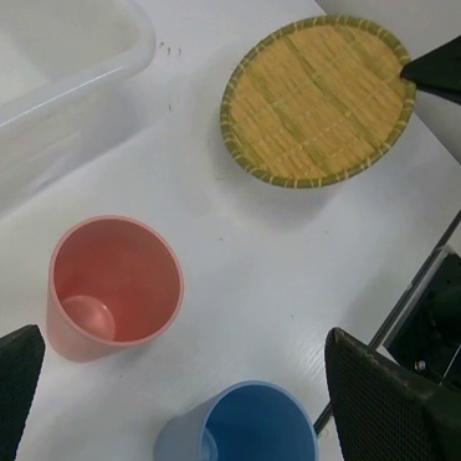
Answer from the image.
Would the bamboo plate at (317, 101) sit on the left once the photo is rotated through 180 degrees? yes
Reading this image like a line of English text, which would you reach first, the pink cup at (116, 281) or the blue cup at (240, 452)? the pink cup
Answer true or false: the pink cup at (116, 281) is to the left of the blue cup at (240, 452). true
